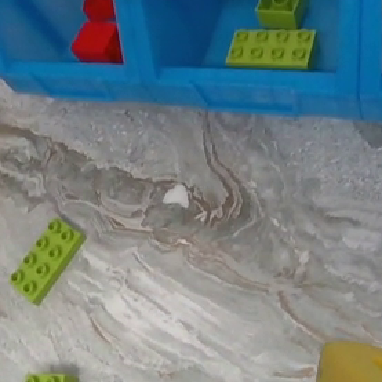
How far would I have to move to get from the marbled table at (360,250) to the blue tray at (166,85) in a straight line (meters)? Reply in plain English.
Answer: Estimated: 0.171 metres.
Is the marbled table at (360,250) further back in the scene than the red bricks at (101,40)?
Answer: no
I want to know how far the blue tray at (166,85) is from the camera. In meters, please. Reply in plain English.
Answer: Roughly 0.387 metres.
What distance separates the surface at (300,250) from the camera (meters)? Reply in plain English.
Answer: Somewhere near 0.358 metres.
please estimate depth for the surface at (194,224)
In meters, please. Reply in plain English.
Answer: Around 0.392 metres.
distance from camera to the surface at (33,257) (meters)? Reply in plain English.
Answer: Depth: 0.412 metres.
